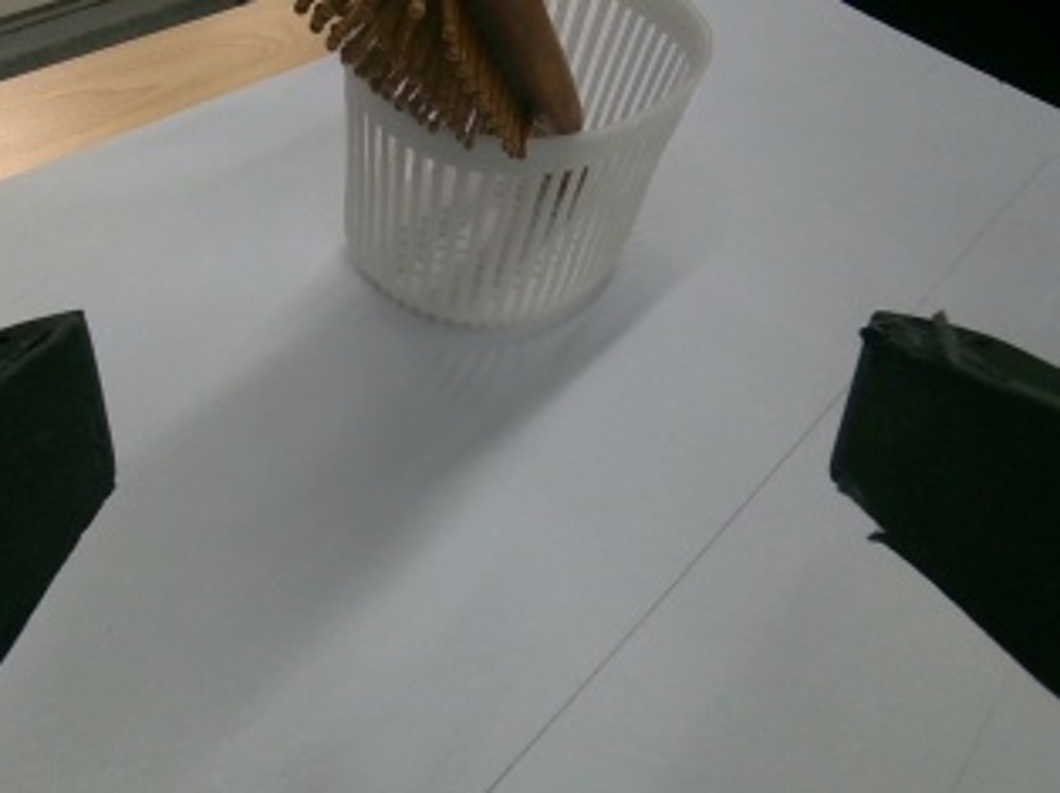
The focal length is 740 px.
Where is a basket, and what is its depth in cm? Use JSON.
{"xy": [487, 234], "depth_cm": 24.5}
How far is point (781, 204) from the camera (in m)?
0.362
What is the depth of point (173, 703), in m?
0.199
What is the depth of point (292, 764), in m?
0.194
